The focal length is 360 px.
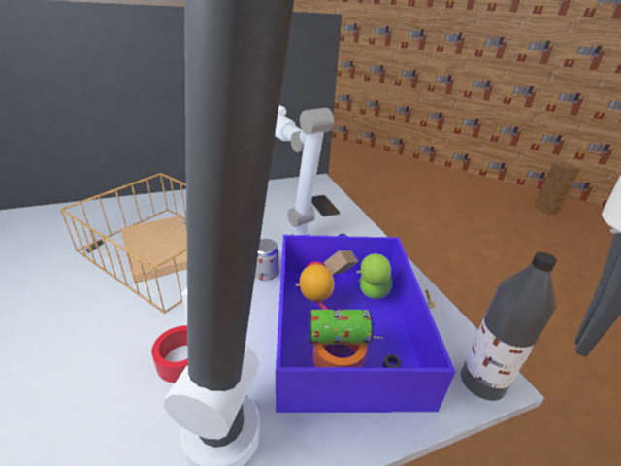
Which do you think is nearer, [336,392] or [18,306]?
[336,392]

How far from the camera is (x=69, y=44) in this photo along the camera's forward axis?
3.309 ft

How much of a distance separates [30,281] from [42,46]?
0.644m

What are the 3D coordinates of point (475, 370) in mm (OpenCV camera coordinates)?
(312, 259, 676)

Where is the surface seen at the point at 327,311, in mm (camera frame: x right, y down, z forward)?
(33, 154, 705)

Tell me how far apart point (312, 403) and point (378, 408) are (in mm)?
122

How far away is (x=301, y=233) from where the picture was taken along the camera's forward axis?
1027 mm

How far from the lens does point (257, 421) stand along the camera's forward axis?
596mm

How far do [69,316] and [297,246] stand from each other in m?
0.546

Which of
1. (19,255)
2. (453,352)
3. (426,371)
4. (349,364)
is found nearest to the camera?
(426,371)

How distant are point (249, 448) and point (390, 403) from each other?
0.253 m

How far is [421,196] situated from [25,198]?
2454mm

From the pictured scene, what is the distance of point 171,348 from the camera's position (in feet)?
2.433

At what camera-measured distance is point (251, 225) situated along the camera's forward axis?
33.6 cm

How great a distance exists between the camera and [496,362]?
0.636m

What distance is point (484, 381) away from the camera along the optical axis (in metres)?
0.668

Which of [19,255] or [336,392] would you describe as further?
[19,255]

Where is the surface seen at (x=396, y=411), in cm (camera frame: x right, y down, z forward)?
(15.7, 32.6, 65.7)

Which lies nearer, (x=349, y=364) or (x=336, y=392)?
(x=336, y=392)

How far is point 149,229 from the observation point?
106.6 centimetres

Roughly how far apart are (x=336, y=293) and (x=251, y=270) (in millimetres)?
561

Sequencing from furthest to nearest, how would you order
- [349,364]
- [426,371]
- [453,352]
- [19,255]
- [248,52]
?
[19,255]
[453,352]
[349,364]
[426,371]
[248,52]

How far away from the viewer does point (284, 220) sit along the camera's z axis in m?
1.201
